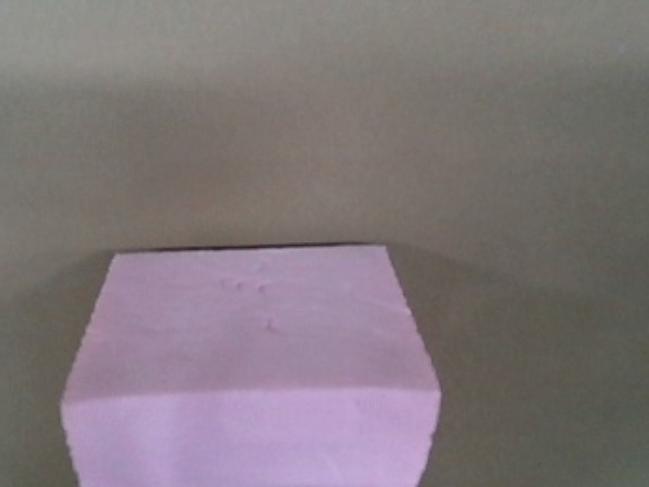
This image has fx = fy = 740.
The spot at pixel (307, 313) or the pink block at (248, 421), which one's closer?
pink block at (248, 421)
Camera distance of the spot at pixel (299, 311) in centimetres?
14.1
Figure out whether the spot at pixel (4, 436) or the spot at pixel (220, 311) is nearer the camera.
spot at pixel (220, 311)
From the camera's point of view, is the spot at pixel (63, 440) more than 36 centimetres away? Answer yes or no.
no
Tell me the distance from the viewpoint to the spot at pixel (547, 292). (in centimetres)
18.4
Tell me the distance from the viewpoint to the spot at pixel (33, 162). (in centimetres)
16.8
